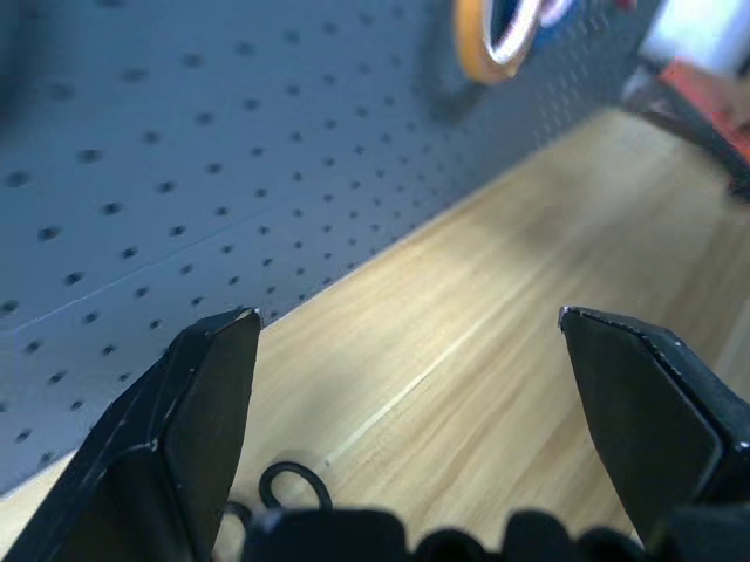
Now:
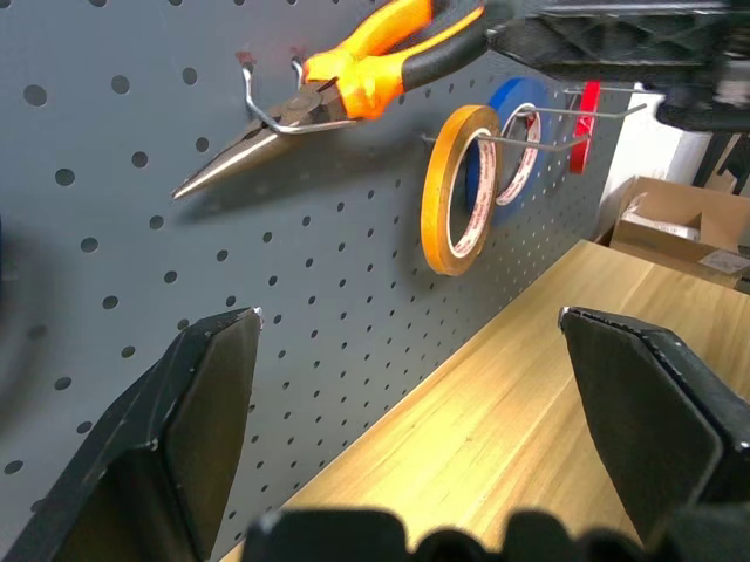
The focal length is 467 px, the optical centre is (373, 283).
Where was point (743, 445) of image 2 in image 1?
on the gripper
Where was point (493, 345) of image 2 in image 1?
[507, 193]
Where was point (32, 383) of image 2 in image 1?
[24, 74]
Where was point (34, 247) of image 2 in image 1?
out of view
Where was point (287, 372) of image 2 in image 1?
[300, 161]
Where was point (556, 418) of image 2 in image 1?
[563, 262]
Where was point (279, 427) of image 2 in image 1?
[288, 225]
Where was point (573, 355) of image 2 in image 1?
on the gripper
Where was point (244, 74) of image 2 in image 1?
out of view
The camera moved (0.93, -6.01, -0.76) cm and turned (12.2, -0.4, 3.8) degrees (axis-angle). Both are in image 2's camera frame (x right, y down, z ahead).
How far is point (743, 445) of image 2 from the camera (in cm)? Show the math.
Match in image 1: it moves with the camera, so can't triangulate
Depth ~ 5.9 cm
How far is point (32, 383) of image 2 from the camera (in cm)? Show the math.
Match in image 1: (24, 74)
Lens distortion: small
Without the rotation = (24, 74) rotated by (-12.2, 0.4, -3.8) degrees = (42, 206)
Disparity in y = 206 - 383 = -177 px
Pixels from centre = 206 - 283 = -77 px
Depth = (focal length * move down - pixels from centre * move ahead) / disparity = (467 * (-6.01) - (-77) * (-0.76)) / (-177) = (-2806.67 - 58.52) / (-177) = -2865.19 / (-177) = 16.2 cm
